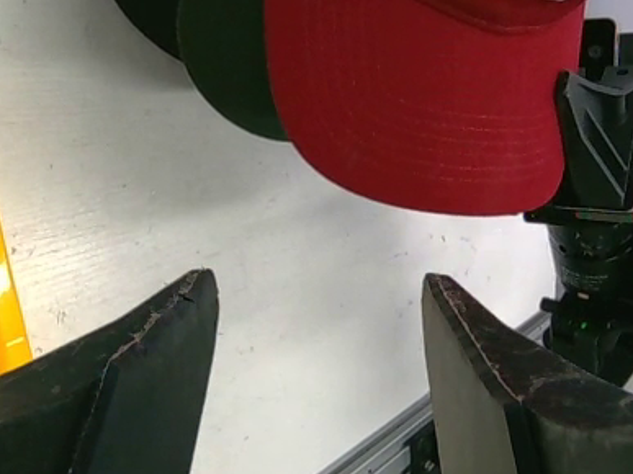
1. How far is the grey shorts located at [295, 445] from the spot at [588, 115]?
not in this picture
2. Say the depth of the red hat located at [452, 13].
0.234 meters
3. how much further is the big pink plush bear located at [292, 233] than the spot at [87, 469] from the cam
not in frame
